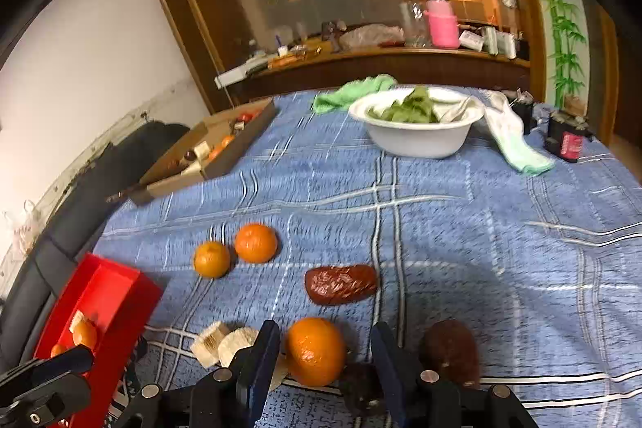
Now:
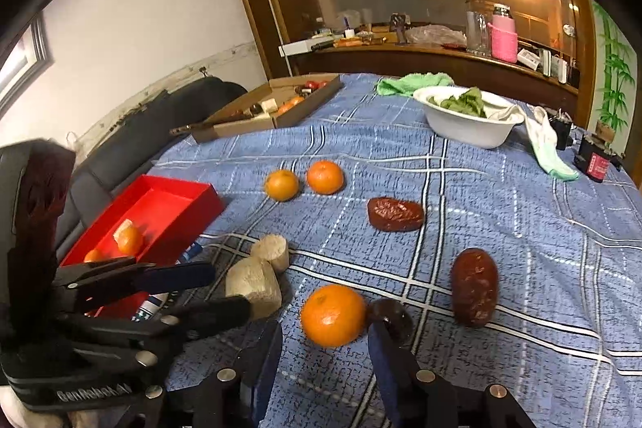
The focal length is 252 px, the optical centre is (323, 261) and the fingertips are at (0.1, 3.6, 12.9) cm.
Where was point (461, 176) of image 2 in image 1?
[419, 207]
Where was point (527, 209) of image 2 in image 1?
[507, 235]
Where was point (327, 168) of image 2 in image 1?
[254, 234]
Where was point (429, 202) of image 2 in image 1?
[381, 257]
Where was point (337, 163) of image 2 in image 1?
[267, 221]
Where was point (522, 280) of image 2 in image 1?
[510, 336]
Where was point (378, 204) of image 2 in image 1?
[315, 280]
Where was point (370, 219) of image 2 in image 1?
[311, 297]
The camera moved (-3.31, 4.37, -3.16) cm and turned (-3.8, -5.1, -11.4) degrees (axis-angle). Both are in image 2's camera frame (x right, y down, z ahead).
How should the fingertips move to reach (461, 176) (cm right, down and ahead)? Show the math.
In image 1: (419, 207)
Lens distortion: too large to triangulate
Estimated depth: about 20.0 cm
Right of the camera: about 12.9 cm
Down from the camera: about -7.9 cm
From the fingertips = (right, down, depth) - fingertips = (12.9, -7.9, 20.0) - (0.1, 3.6, 12.9) = (12.8, -11.5, 7.1) cm
Between the fingers? no
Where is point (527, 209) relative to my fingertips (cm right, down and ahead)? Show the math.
In image 1: (507, 235)
Lens distortion: too large to triangulate
Estimated depth: about 15.6 cm
Right of the camera: about 17.2 cm
Down from the camera: about -4.3 cm
From the fingertips = (right, down, depth) - fingertips = (17.2, -4.3, 15.6) - (0.1, 3.6, 12.9) = (17.1, -7.9, 2.7) cm
Between the fingers? no
